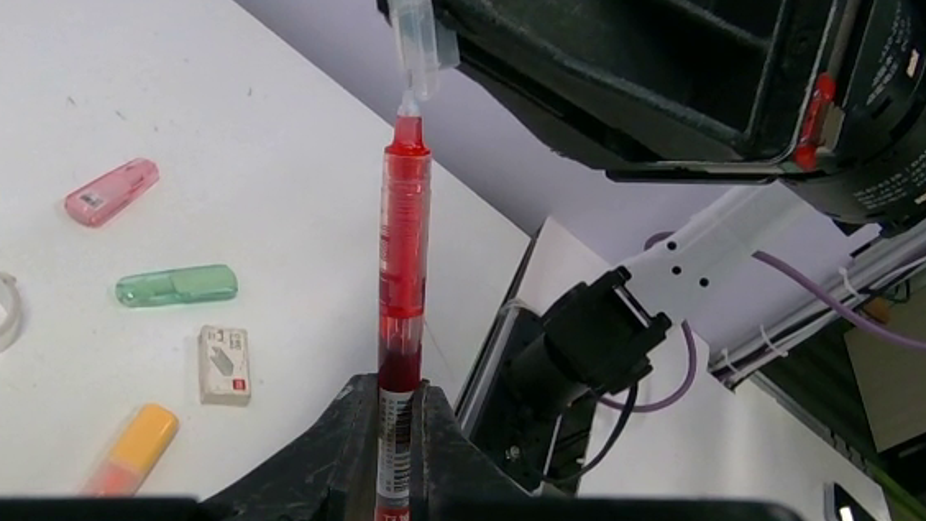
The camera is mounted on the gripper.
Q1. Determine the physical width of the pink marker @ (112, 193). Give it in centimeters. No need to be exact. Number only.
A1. 3

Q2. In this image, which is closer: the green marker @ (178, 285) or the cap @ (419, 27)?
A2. cap

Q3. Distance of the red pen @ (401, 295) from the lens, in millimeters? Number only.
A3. 128

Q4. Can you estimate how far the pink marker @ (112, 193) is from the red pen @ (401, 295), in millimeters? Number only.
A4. 415

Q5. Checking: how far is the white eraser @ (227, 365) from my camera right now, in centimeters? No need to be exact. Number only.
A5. 43

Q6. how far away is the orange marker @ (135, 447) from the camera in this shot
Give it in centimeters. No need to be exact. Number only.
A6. 37

